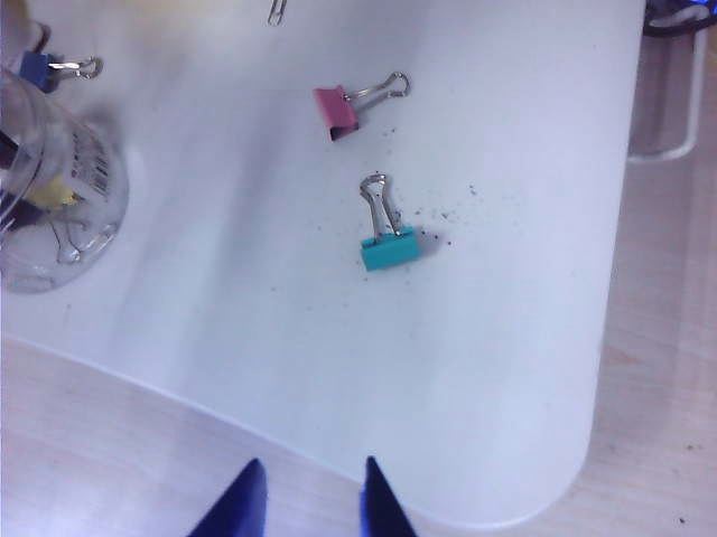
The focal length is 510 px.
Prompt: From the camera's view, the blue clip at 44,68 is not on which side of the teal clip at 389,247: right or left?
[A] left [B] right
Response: B

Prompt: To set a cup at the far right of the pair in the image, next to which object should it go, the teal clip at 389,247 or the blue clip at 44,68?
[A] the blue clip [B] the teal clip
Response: B

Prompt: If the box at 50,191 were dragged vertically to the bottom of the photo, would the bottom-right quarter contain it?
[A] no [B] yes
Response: A

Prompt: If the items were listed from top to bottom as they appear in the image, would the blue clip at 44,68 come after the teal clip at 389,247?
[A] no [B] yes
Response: A

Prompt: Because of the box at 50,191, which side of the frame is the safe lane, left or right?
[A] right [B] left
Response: A

